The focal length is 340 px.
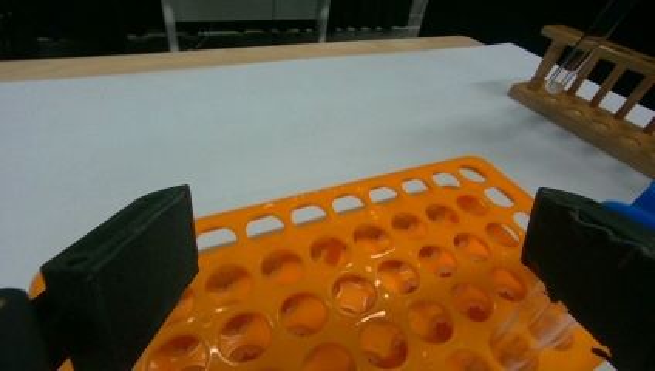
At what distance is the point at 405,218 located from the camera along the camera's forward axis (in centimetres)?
17.6

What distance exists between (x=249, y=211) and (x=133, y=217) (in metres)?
0.093

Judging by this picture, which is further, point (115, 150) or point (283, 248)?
point (115, 150)

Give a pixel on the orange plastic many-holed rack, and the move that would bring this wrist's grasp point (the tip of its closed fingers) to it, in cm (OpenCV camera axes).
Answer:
(371, 263), offset (1.0, 2.7, 3.7)

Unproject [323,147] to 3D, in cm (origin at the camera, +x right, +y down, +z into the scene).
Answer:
(-0.3, -3.4, 29.3)

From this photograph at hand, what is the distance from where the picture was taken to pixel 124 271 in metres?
0.061

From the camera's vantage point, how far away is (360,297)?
0.141 metres

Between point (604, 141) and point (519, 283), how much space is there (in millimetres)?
294

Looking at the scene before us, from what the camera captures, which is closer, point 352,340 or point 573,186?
point 352,340

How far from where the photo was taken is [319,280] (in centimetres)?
14.0

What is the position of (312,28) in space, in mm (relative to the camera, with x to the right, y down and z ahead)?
(-97, -1038, 2206)

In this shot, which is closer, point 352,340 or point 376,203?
point 352,340

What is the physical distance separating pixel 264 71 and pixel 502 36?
111.5 cm

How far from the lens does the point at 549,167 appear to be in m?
0.315

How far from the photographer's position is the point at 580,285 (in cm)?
7.0

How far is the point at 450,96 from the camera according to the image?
0.403 metres

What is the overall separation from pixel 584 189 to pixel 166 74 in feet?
1.387

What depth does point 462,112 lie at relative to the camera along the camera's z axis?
0.378 meters
